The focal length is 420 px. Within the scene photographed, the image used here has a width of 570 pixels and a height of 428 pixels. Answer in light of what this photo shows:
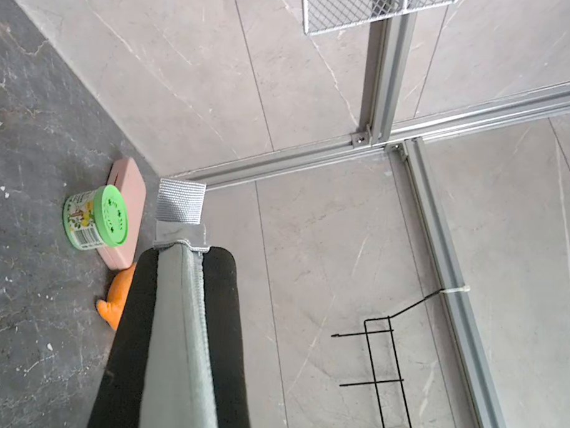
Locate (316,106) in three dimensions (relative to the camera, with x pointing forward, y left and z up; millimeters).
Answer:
(761, -42, 168)

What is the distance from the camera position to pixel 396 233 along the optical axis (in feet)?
2.745

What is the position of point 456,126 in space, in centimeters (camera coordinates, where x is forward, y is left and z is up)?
(86.4, -28.3, 14.1)

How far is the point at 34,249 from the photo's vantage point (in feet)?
1.208

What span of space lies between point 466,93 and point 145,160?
55.5cm

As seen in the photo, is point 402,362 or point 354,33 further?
point 402,362

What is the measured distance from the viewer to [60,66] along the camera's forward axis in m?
0.483

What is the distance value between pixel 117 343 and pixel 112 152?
57.7 centimetres

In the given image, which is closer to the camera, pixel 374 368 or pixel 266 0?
pixel 266 0

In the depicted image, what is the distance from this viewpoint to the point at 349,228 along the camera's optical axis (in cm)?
84.9

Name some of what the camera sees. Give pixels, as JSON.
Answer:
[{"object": "sleeve", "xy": [113, 398]}]

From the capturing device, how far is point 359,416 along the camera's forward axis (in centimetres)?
74.3

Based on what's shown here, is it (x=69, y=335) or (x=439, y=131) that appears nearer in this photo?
(x=69, y=335)

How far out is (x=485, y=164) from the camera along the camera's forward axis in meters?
0.857

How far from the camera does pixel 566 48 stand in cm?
76.5

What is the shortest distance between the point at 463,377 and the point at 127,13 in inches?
27.46

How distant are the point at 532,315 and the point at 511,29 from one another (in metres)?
0.398

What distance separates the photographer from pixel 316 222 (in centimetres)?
85.9
